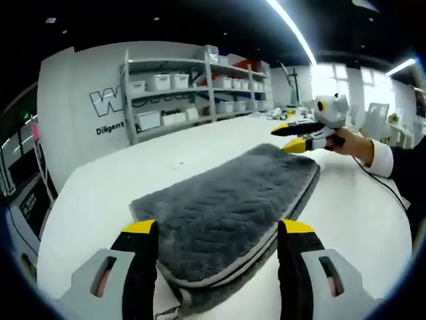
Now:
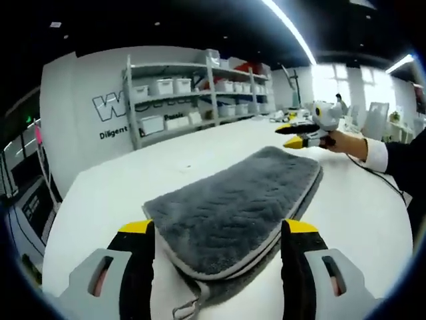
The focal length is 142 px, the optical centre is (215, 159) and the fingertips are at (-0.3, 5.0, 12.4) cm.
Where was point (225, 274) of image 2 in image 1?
[209, 282]
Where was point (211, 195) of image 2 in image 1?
[200, 194]
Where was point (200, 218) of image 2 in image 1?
[186, 219]
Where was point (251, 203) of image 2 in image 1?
[243, 204]
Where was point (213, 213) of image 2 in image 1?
[200, 214]
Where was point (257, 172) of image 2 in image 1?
[251, 170]
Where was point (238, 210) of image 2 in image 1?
[227, 211]
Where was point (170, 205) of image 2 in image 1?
[158, 204]
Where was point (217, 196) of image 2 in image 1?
[206, 195]
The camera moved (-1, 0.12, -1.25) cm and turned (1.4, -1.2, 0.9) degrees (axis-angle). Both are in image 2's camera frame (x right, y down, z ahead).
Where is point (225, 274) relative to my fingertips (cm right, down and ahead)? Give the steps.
Same point in image 1: (209, 282)
Lens distortion: too large to triangulate
Depth by eye ≈ 9.1 cm
Right of the camera ≈ 0.8 cm
Down from the camera ≈ 9.9 cm
Offset = (right, down, depth) − fingertips = (0.8, 9.9, 9.1) − (-0.3, 5.0, 12.4) = (1.1, 4.9, -3.3) cm
Would the fingertips close on that exact spot? no
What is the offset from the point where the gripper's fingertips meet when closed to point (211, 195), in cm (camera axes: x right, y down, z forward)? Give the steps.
Same point in image 1: (200, 194)
Lens distortion: small
Without the rotation = (200, 194) rotated by (-1.4, 1.2, -0.9) degrees = (203, 198)
Parallax in x = 203 − 211 = -8 px, too small to triangulate
Depth by eye ≈ 20.7 cm
Right of the camera ≈ -0.6 cm
Down from the camera ≈ 5.4 cm
Offset = (right, down, depth) − fingertips = (-0.6, 5.4, 20.7) − (-0.3, 5.0, 12.4) = (-0.3, 0.4, 8.3) cm
Would the fingertips close on that exact spot? no
